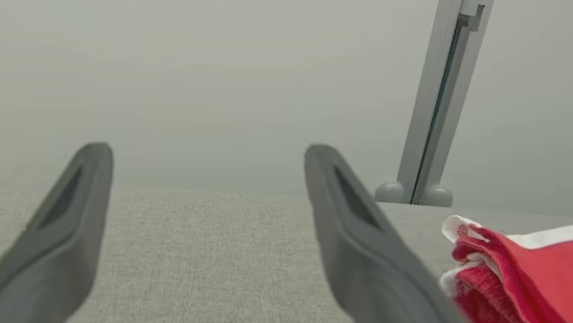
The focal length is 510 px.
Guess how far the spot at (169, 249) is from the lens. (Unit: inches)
14 inches

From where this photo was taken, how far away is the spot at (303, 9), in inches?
26 inches

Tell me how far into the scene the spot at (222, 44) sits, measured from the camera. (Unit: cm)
68 centimeters

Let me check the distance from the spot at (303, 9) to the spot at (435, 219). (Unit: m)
0.34 meters

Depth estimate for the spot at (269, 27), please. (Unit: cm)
67 centimeters

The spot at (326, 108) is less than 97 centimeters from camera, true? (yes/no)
Yes

